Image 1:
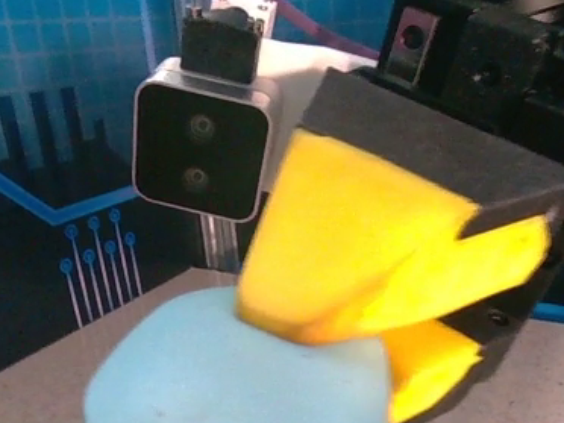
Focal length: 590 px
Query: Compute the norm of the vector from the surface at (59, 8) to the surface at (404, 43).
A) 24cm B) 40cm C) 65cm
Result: C)
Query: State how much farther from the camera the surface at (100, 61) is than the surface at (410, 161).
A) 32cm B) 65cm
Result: B)
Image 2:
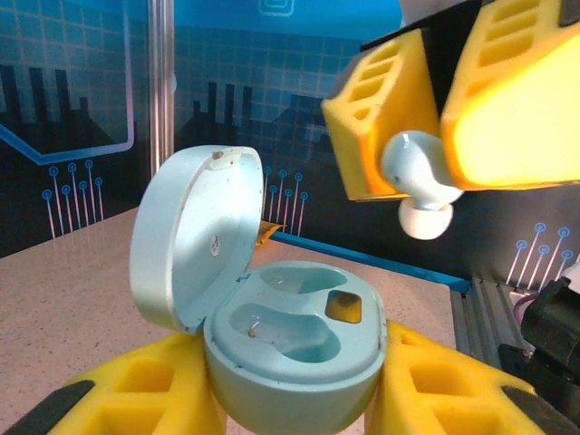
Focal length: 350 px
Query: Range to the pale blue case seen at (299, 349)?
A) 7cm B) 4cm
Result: A)
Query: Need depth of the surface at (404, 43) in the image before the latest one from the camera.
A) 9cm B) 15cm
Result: B)
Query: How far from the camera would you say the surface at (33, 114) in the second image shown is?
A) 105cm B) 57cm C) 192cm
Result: B)
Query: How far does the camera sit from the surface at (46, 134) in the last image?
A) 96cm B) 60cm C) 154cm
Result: B)
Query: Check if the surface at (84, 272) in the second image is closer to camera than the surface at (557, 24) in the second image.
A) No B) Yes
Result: A)
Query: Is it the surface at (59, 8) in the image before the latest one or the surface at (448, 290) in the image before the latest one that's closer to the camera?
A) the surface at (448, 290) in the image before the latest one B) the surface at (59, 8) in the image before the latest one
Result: A)
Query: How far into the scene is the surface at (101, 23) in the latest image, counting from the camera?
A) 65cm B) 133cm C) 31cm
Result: A)
